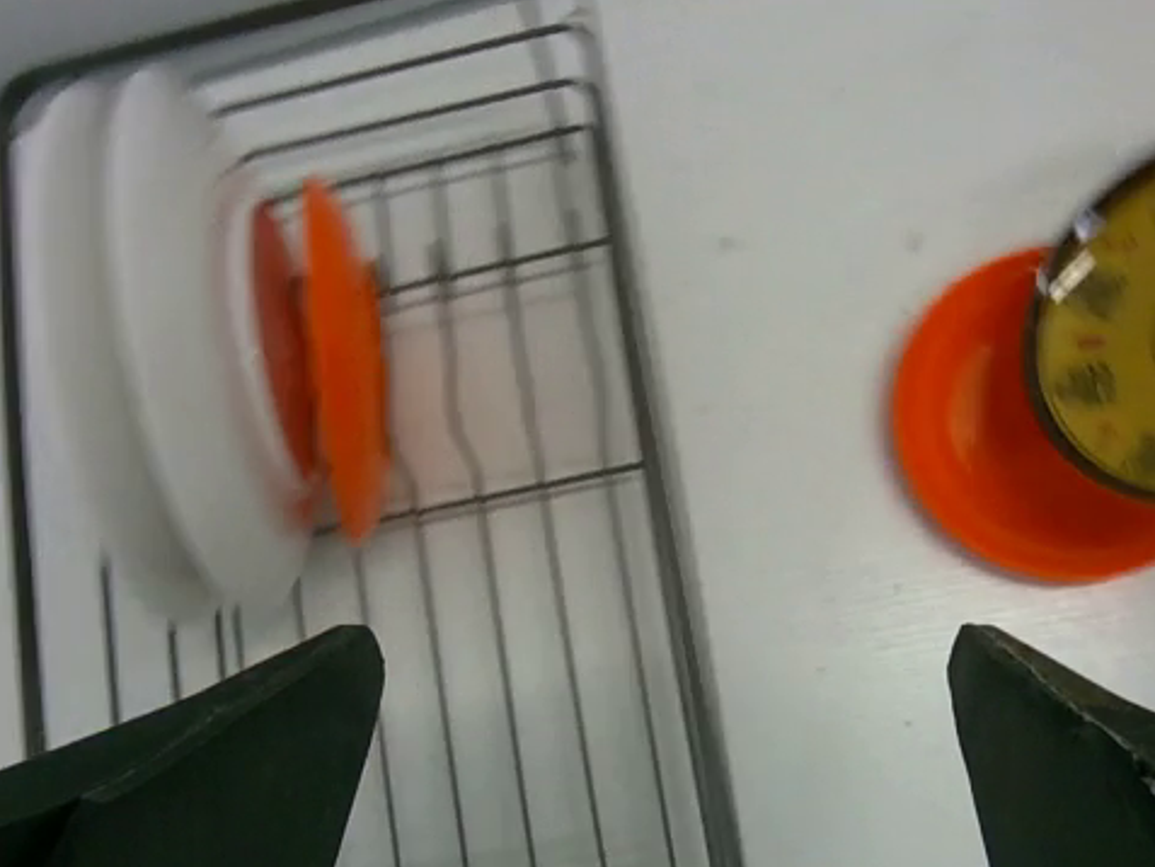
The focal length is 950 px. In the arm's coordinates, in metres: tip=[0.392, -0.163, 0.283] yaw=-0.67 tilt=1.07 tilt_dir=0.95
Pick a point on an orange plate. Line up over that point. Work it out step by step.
Orange plate: at (984, 468)
Going straight down, the gripper lands at: (743, 690)
Error right in the image ~ 0.107 m
Error up in the image ~ 0.094 m
Image right, in the arm's axes = (cos(yaw), sin(yaw)) = (cos(-0.67), sin(-0.67)) = (0.784, -0.621)
Image up, in the arm's axes = (-sin(yaw), cos(yaw)) = (0.621, 0.784)
Move = error right * image right + error up * image up = 0.107 * (0.784, -0.621) + 0.094 * (0.621, 0.784) = (0.142, 0.007) m
Goal = tip + move = (0.392, -0.163) + (0.142, 0.007) = (0.534, -0.156) m
Distance to move = sqrt(0.142**2 + 0.007**2) = 0.142 m
Already lined up (within 0.02 m)? 0.142 >= 0.02, so no
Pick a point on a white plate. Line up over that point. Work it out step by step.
White plate: at (69, 303)
Going straight down, the gripper lands at: (743, 690)
Error right in the image ~ -0.176 m
Error up in the image ~ 0.100 m
Image right, in the arm's axes = (cos(yaw), sin(yaw)) = (cos(-0.67), sin(-0.67)) = (0.784, -0.621)
Image up, in the arm's axes = (-sin(yaw), cos(yaw)) = (0.621, 0.784)
Move = error right * image right + error up * image up = -0.176 * (0.784, -0.621) + 0.100 * (0.621, 0.784) = (-0.076, 0.188) m
Goal = tip + move = (0.392, -0.163) + (-0.076, 0.188) = (0.316, 0.025) m
Distance to move = sqrt((-0.076)**2 + 0.188**2) = 0.203 m
Already lined up (within 0.02 m)? 0.203 >= 0.02, so no
